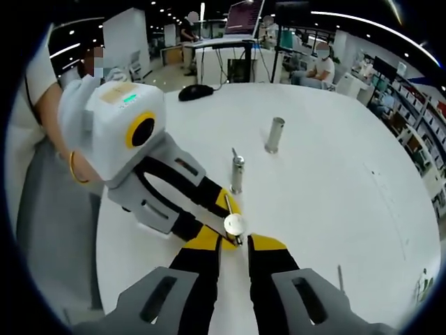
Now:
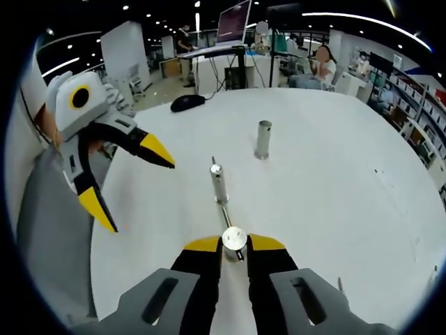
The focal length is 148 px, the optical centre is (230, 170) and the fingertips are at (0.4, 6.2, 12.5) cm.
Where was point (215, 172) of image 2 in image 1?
[238, 163]
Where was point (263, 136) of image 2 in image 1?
[276, 131]
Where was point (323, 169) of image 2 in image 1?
[326, 167]
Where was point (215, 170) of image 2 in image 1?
[238, 162]
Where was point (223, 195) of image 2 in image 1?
[238, 185]
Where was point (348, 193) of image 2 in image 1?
[348, 191]
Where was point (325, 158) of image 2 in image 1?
[329, 157]
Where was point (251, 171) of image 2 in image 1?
[262, 164]
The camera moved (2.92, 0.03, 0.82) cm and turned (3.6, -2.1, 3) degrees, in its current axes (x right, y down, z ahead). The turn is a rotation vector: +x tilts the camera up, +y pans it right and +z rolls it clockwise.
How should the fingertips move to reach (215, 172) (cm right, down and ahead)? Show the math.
Match in image 1: (238, 163)
Lens distortion: small
Without the rotation = (238, 163) rotated by (-3.6, 2.1, -3) degrees = (243, 172)
Disparity in x = 243 - 215 = 28 px
Pixels from centre = 243 - 230 = 13 px
Depth = (focal length * move right - pixels from centre * move ahead) / disparity = (148 * 2.92 - 13 * 0.82) / 28 = (432.16 - 10.66) / 28 = 421.5 / 28 = 15.1 cm
Right of the camera = (x - centre x) * depth / focal length = (215 - 230) * 15.1 / 148 = -1.5 cm
Down from the camera = (y - centre y) * depth / focal length = (172 - 170) * 15.1 / 148 = 0.2 cm
From the fingertips = (right, down, depth) - fingertips = (-1.5, 0.2, 15.1) - (0.4, 6.2, 12.5) = (-1.9, -6.0, 2.6) cm
Between the fingers? no
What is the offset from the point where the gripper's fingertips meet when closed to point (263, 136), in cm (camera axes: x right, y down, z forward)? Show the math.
Match in image 1: (276, 131)
Lens distortion: too large to triangulate
Depth ≈ 21.7 cm
Right of the camera ≈ 5.1 cm
Down from the camera ≈ -5.2 cm
From the fingertips = (right, down, depth) - fingertips = (5.1, -5.2, 21.7) - (0.4, 6.2, 12.5) = (4.7, -11.4, 9.2) cm
Between the fingers? no
